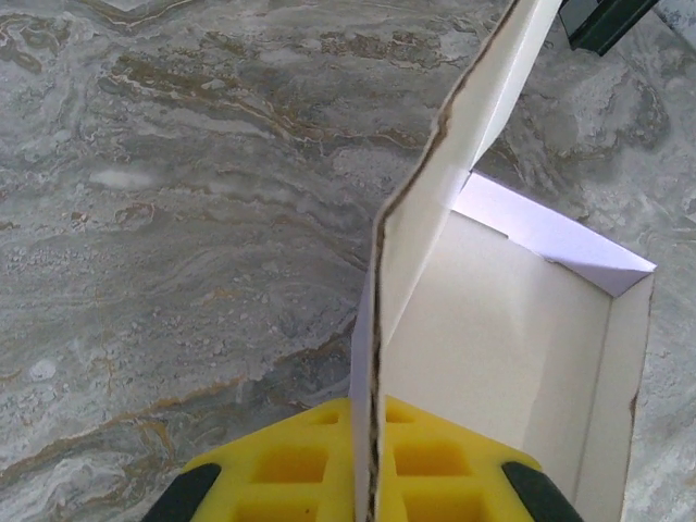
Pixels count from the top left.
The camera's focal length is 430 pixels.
point (409, 412) vs point (435, 69) nearer:
Point (409, 412).
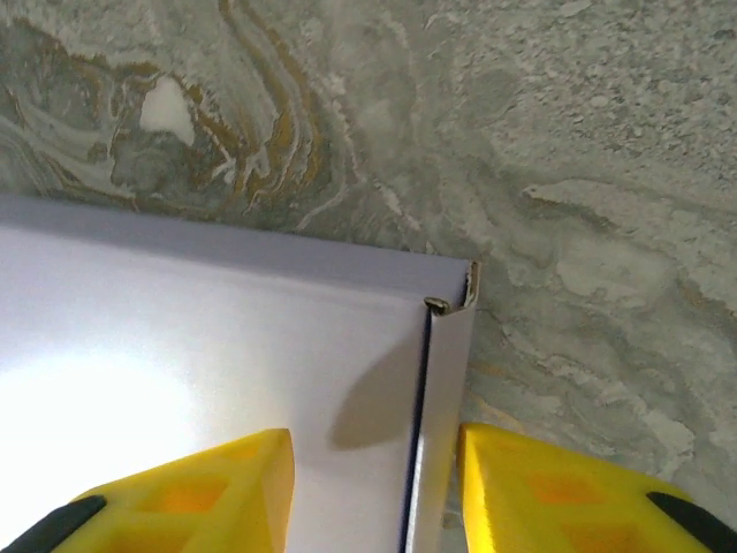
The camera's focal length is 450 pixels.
point (257, 442) vs point (182, 204) nearer:
Point (257, 442).
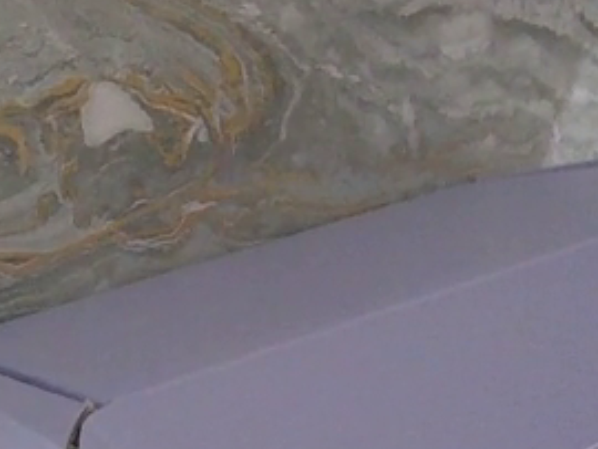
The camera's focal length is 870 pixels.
point (373, 200) vs point (348, 445) nearer:
Point (348, 445).
